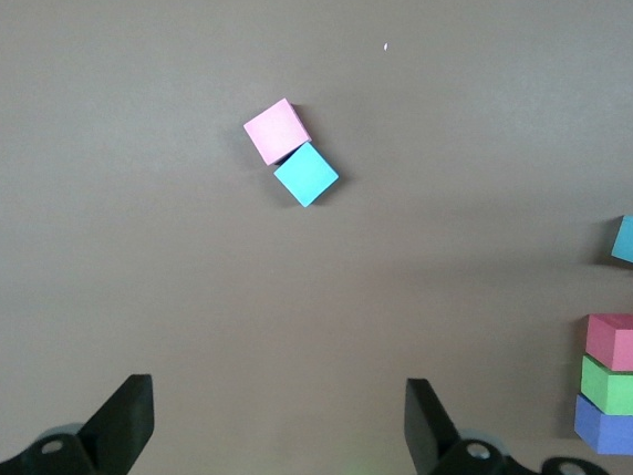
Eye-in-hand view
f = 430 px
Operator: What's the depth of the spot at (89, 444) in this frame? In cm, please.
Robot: In camera coordinates, the spot at (89, 444) has a depth of 11.4 centimetres.
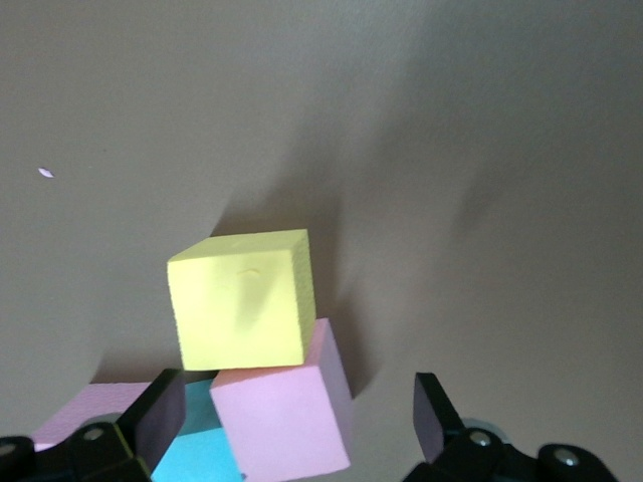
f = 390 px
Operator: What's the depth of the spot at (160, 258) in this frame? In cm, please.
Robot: In camera coordinates, the spot at (160, 258) has a depth of 24.9 centimetres.
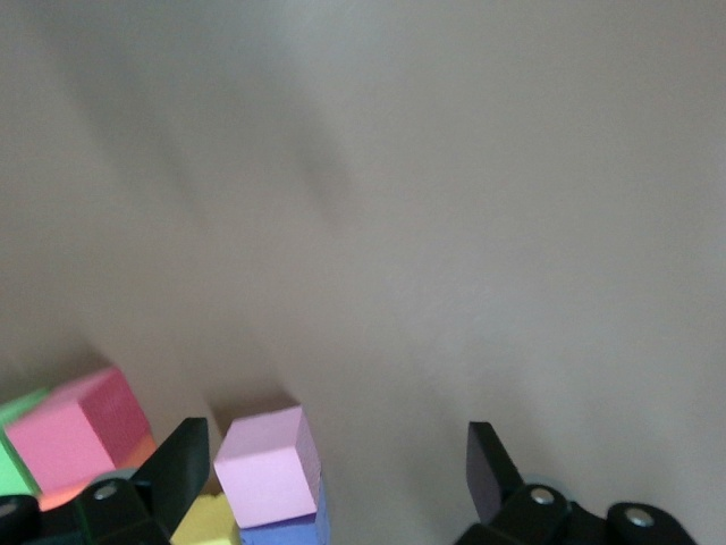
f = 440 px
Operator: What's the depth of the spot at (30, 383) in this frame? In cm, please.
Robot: In camera coordinates, the spot at (30, 383) has a depth of 37.0 centimetres.
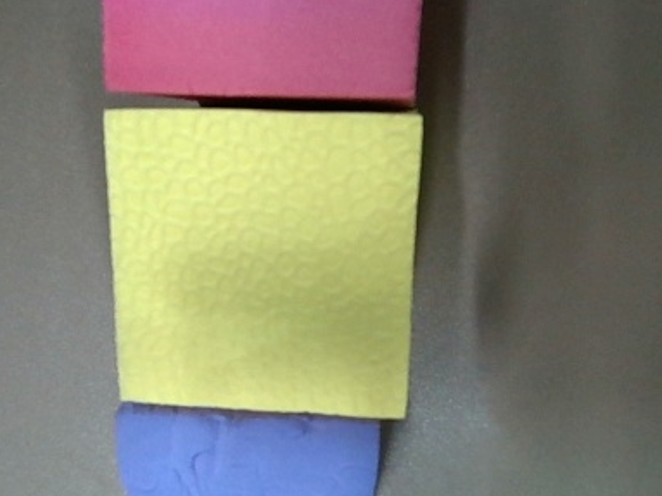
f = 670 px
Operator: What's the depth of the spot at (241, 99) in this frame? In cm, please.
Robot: In camera coordinates, the spot at (241, 99) has a depth of 12.9 centimetres.
